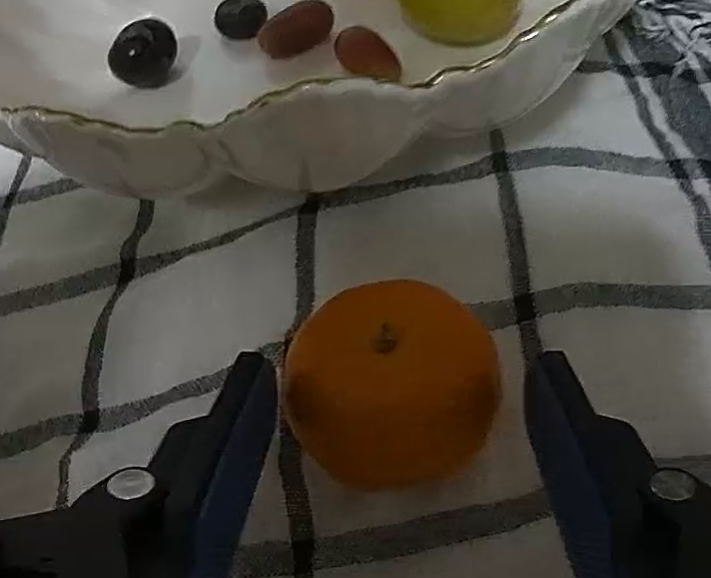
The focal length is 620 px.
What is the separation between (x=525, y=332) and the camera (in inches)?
6.13

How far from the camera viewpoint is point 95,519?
2.89 inches

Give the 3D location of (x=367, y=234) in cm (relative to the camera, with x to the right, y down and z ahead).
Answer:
(0.3, -1.6, 18.0)

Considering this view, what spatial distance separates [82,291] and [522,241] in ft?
0.444

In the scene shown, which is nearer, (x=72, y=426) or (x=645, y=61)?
(x=72, y=426)

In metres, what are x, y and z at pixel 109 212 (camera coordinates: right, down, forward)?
(-0.085, -0.024, 0.201)

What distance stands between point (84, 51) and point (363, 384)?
210mm

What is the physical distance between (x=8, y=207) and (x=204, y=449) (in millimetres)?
172

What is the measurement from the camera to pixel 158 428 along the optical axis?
0.153 meters

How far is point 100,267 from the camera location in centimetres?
18.7

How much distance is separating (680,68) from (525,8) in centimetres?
6.6

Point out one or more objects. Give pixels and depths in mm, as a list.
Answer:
- large orange (393,384): 116 mm

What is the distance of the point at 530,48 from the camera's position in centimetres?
12.4

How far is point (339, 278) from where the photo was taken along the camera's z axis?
0.567 feet

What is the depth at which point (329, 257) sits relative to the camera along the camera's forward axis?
6.98 inches

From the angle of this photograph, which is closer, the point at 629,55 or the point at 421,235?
the point at 421,235

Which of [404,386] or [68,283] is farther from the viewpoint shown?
[68,283]

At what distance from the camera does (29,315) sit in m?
0.180
